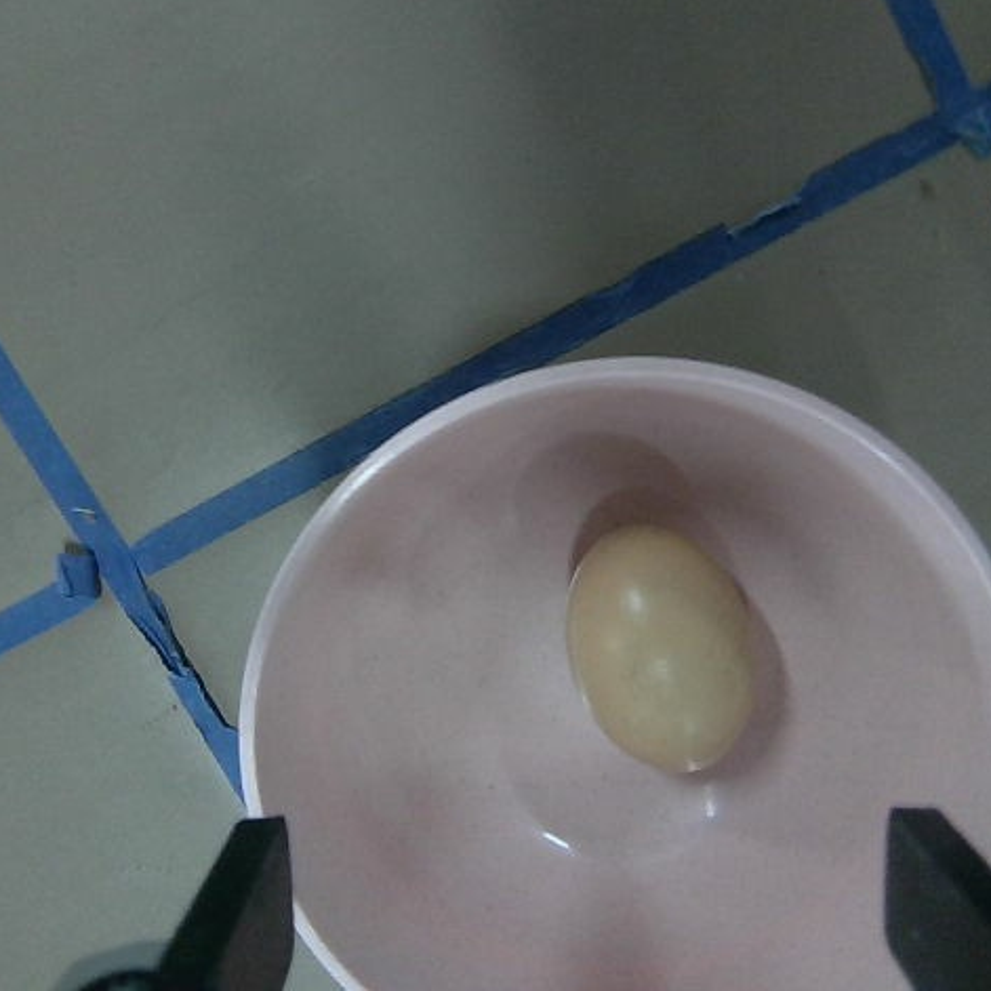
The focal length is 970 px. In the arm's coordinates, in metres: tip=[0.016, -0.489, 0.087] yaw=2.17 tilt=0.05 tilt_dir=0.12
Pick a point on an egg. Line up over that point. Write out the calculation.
Egg: pixel (659, 659)
Spot straight below the gripper: (561, 670)
Gap right in the image ≈ 0.021 m
Gap up in the image ≈ 0.013 m
Image right, in the arm's axes = (cos(yaw), sin(yaw)) = (cos(2.17), sin(2.17)) = (-0.564, 0.826)
Image up, in the arm's axes = (-sin(yaw), cos(yaw)) = (-0.826, -0.564)
Move = gap right · image right + gap up · image up = 0.021 · (-0.564, 0.826) + 0.013 · (-0.826, -0.564) = (-0.023, 0.010) m
Target = tip + move = (0.016, -0.489) + (-0.023, 0.010) = (-0.007, -0.479) m
Distance to move = √((-0.023)² + 0.010²) = 0.025 m
Lined up before moving (within 0.02 m)? 0.025 ≥ 0.02, so no
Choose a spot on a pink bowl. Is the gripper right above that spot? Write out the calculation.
Pink bowl: pixel (482, 844)
Spot straight below the gripper: (561, 670)
Gap right in the image ≈ -0.019 m
Gap up in the image ≈ -0.039 m
Image right, in the arm's axes = (cos(yaw), sin(yaw)) = (cos(2.17), sin(2.17)) = (-0.564, 0.826)
Image up, in the arm's axes = (-sin(yaw), cos(yaw)) = (-0.826, -0.564)
Move = gap right · image right + gap up · image up = -0.019 · (-0.564, 0.826) + (-0.039) · (-0.826, -0.564) = (0.043, 0.006) m
Target = tip + move = (0.016, -0.489) + (0.043, 0.006) = (0.059, -0.483) m
Distance to move = √(0.043² + 0.006²) = 0.043 m
Lined up (within 0.02 m)? 0.043 ≥ 0.02, so no
